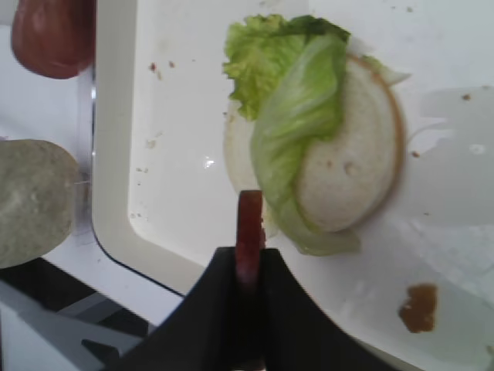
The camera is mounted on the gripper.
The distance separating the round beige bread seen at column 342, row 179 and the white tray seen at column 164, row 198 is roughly 13 centimeters.
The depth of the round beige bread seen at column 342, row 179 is 18 centimeters.
